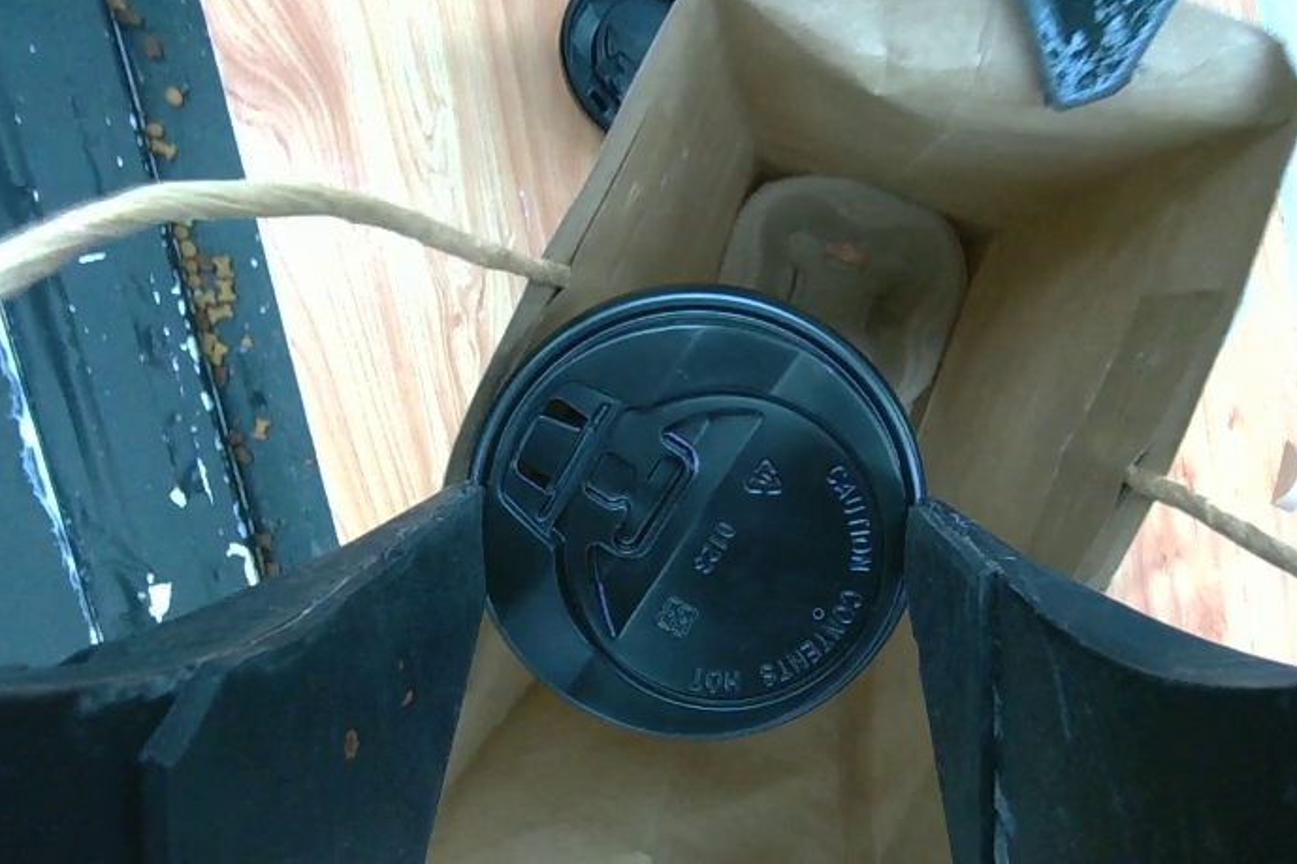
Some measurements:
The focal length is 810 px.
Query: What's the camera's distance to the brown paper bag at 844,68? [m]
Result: Approx. 0.163 metres
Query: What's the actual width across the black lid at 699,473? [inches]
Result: Approx. 3.1 inches
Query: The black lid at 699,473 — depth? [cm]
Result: Approx. 14.4 centimetres
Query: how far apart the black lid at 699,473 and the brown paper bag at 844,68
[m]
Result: Approx. 0.087 metres
